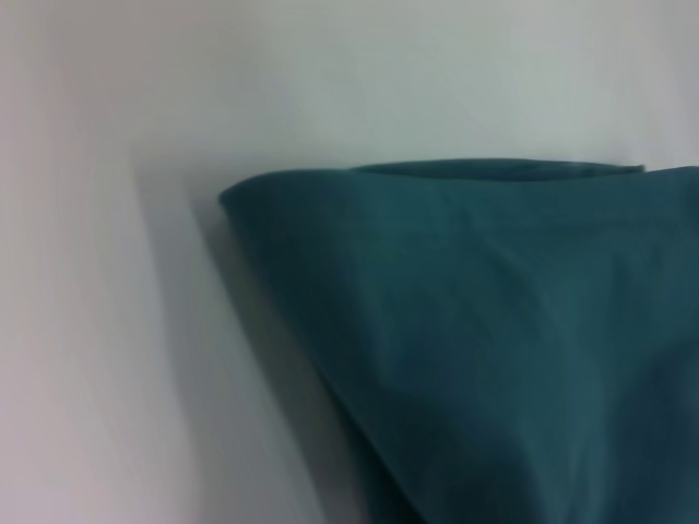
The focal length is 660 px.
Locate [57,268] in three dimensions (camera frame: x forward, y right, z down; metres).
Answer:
(0.170, -0.072, 0.000)

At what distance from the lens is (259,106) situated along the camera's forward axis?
220 millimetres

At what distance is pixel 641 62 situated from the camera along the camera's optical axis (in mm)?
426

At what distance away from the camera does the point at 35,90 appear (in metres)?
0.174

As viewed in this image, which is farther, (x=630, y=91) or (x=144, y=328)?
(x=630, y=91)

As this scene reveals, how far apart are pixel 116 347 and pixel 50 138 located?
0.187ft

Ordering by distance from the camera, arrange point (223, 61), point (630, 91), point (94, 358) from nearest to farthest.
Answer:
point (94, 358) < point (223, 61) < point (630, 91)

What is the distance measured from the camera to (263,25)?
9.05 inches

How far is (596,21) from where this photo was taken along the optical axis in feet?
1.305

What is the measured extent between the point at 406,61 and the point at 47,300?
0.174m

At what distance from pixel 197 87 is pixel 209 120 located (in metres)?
0.011

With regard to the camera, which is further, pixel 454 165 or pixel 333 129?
pixel 454 165

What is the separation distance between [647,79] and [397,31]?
0.744 ft

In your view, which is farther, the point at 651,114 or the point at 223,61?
the point at 651,114

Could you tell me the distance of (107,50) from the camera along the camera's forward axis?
7.49 inches

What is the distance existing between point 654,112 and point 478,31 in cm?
16.9

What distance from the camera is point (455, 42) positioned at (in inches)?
11.85

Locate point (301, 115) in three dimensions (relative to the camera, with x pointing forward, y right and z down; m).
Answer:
(0.231, -0.014, -0.053)

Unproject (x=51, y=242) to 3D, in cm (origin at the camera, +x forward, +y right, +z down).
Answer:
(17.0, -7.3, -0.6)

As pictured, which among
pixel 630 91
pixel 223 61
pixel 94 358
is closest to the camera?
pixel 94 358

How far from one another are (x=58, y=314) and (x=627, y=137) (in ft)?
1.098

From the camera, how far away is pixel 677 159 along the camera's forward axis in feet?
1.397

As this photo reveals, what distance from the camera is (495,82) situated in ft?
1.029
